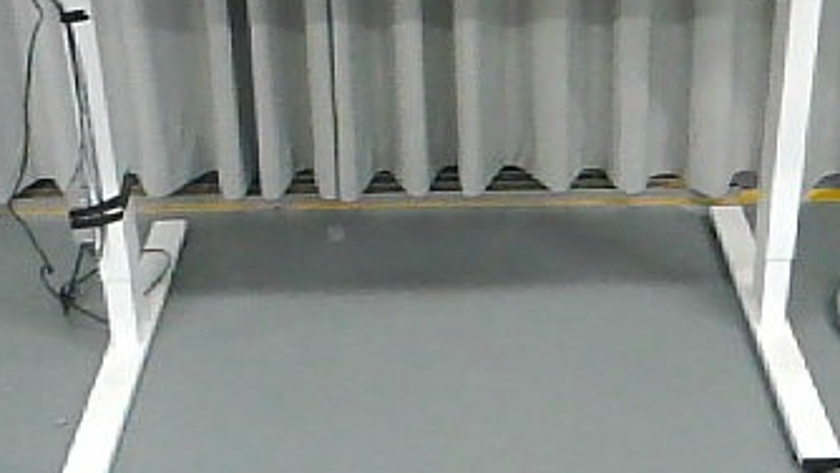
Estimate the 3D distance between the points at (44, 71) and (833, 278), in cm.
152.3
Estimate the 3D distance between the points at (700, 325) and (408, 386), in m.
0.508
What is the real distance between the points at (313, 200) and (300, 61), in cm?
27.7
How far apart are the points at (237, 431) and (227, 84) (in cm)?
70.3
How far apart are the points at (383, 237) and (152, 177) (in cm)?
46.8
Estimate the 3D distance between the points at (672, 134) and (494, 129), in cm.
36.5
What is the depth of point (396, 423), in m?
1.875
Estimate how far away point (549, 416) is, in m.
1.907
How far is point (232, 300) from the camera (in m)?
2.187
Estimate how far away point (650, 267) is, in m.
2.283
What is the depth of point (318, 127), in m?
2.383
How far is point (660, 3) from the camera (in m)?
2.278
